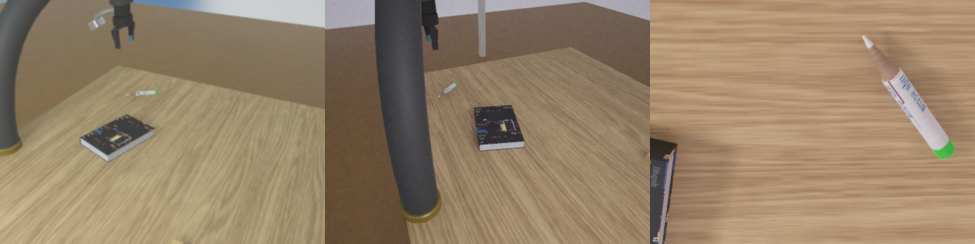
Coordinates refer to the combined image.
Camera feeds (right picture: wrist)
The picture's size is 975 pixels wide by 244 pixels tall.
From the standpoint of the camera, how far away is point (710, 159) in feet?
1.019

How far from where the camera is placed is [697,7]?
0.254 m

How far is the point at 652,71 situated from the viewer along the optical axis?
27.5cm

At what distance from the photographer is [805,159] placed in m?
0.311

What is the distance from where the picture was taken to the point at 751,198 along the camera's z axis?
33.1 centimetres

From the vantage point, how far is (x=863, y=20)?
0.258 metres

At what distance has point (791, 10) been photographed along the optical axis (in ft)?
0.837

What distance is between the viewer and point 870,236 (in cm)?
35.5
